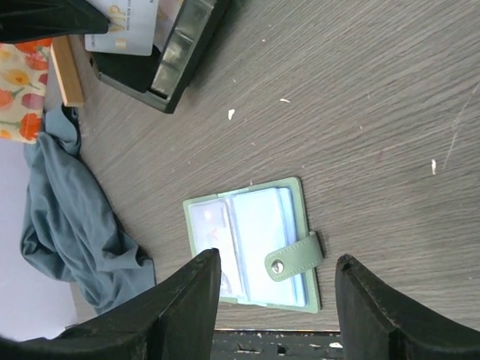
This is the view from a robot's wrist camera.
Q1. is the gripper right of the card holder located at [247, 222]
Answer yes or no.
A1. yes

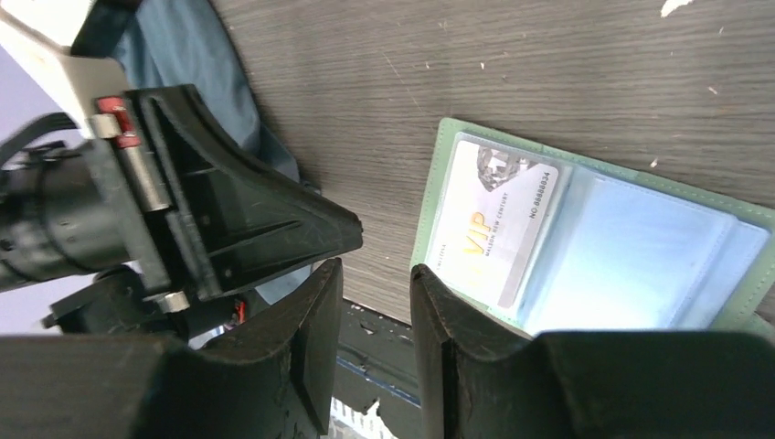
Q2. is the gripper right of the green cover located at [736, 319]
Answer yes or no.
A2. no

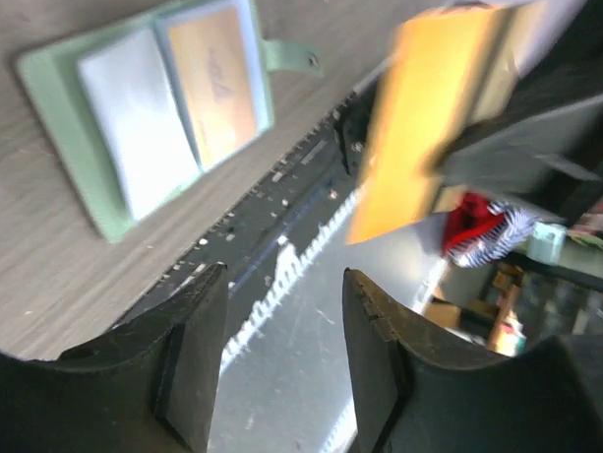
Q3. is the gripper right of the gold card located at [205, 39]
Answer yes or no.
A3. yes

